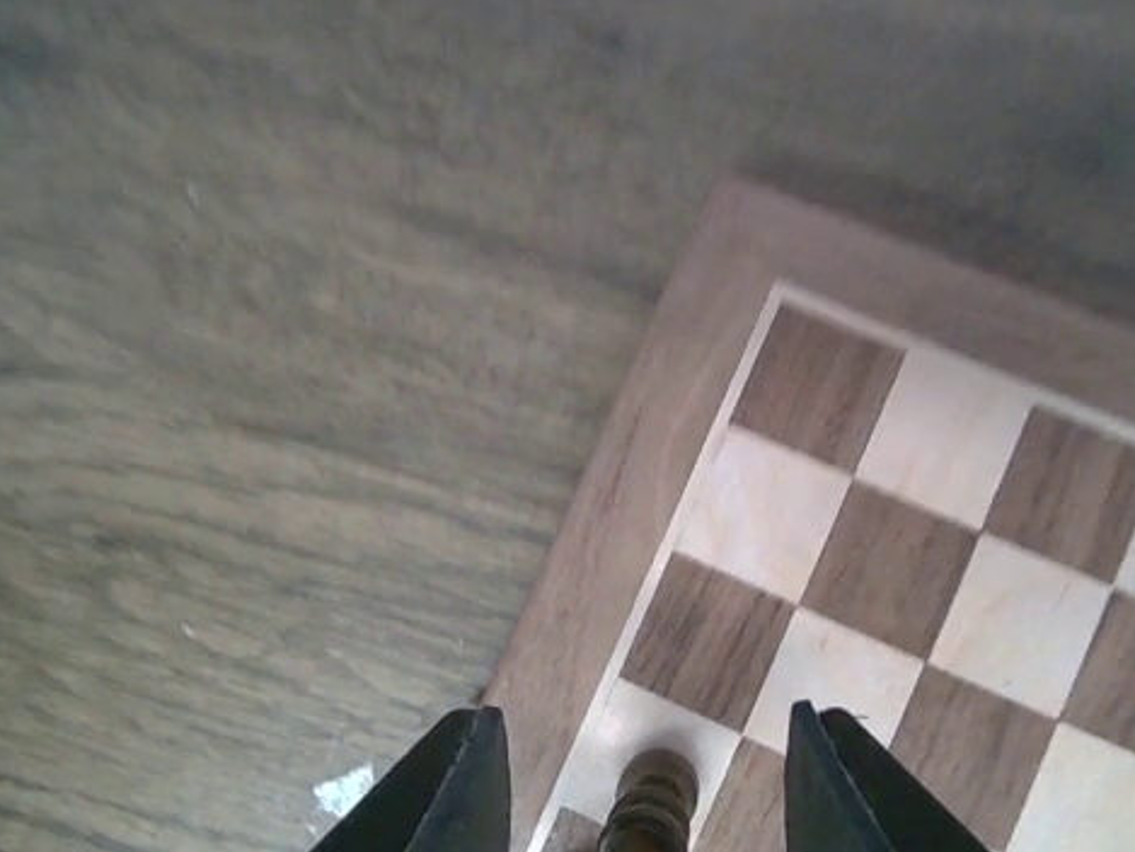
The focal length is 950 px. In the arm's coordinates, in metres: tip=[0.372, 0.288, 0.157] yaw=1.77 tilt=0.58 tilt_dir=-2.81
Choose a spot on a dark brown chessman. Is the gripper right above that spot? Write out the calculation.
Dark brown chessman: at (642, 848)
Going straight down, the gripper lands at: (687, 652)
Offset right in the picture ≈ -0.006 m
Offset up in the picture ≈ -0.027 m
Picture right, in the arm's axes = (cos(yaw), sin(yaw)) = (cos(1.77), sin(1.77)) = (-0.198, 0.980)
Picture up, in the arm's axes = (-sin(yaw), cos(yaw)) = (-0.980, -0.198)
Move = offset right * picture right + offset up * picture up = -0.006 * (-0.198, 0.980) + (-0.027) * (-0.980, -0.198) = (0.028, -0.001) m
Target = tip + move = (0.372, 0.288) + (0.028, -0.001) = (0.400, 0.287) m
Distance to move = sqrt(0.028^2 + (-0.001)^2) = 0.028 m
Lined up (within 0.02 m)? 0.028 >= 0.02, so no
